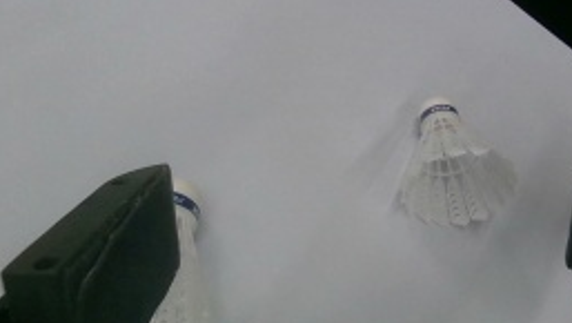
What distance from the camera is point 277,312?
0.776ft

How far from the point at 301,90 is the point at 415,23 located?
4.84 inches

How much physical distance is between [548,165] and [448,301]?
5.51 inches

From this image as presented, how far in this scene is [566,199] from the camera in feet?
1.045

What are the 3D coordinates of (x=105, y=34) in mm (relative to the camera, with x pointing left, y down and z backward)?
(103, -73, -287)

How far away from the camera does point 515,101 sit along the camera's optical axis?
13.87 inches

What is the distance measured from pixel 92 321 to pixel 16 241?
18.1cm

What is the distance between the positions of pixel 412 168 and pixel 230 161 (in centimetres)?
10.2

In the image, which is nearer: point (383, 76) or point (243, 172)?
point (243, 172)

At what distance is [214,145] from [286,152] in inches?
1.60

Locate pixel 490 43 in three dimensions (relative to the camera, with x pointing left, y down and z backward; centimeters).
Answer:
(-16.6, -9.6, -37.7)

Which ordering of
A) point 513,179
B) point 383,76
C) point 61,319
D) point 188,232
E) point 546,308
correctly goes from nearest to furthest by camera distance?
point 61,319 < point 188,232 < point 513,179 < point 546,308 < point 383,76

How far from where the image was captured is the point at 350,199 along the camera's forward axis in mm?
277

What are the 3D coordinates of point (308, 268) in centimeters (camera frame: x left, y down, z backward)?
(-1.2, 5.5, -25.1)

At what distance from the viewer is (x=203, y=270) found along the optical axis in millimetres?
237

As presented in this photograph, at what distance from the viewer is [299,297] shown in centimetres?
24.3

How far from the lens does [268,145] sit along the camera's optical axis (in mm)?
280

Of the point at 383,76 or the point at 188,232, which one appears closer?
the point at 188,232

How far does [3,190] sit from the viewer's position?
232 millimetres

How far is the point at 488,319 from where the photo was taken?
263mm

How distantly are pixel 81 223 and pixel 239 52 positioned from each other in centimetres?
24.5

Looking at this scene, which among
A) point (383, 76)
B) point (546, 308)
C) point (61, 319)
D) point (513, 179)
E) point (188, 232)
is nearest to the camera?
point (61, 319)

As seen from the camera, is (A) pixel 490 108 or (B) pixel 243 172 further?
(A) pixel 490 108
